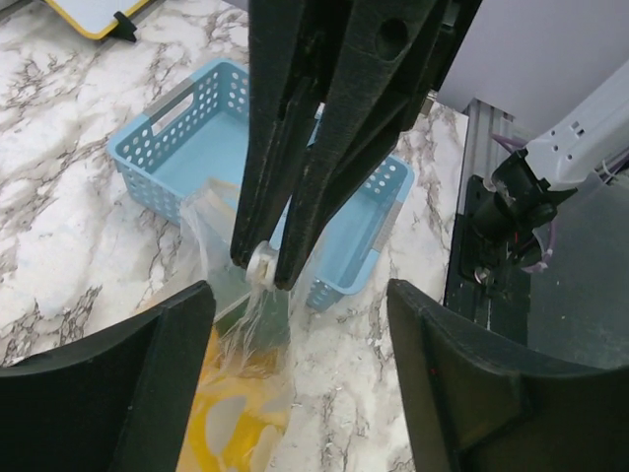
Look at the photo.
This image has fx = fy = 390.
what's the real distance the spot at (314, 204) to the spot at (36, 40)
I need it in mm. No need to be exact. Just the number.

624

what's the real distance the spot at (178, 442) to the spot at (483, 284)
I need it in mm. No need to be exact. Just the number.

498

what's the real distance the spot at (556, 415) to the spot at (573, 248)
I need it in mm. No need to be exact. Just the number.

685

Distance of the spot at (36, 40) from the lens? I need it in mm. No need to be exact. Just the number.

535

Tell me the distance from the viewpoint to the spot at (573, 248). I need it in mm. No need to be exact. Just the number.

613

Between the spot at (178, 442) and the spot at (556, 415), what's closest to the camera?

spot at (556, 415)

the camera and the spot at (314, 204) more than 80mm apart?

Yes

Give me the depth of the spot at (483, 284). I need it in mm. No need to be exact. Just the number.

525

